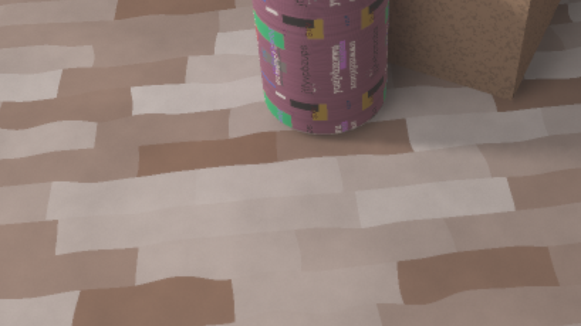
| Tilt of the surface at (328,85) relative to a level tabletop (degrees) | 90° |
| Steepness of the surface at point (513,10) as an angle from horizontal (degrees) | 90° |
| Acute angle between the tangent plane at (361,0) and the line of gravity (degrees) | 0° |
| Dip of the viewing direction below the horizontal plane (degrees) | 49° |
